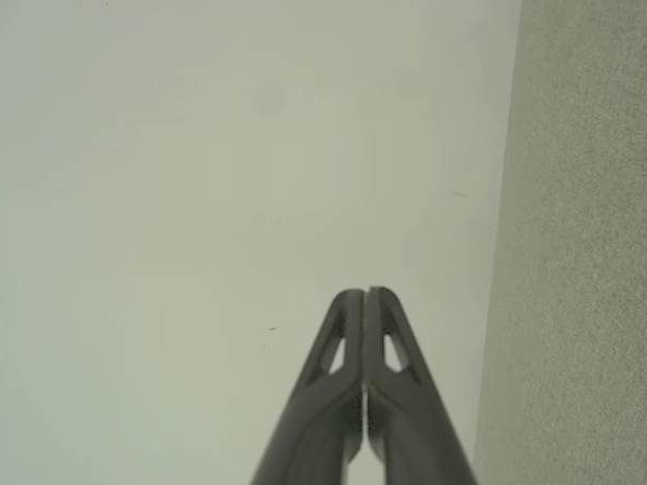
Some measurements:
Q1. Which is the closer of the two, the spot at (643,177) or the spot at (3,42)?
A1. The spot at (643,177)

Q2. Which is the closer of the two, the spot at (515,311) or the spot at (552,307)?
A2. The spot at (552,307)

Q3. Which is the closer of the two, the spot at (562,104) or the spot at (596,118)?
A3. The spot at (596,118)

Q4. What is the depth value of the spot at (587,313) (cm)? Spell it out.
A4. Twenty-six centimetres

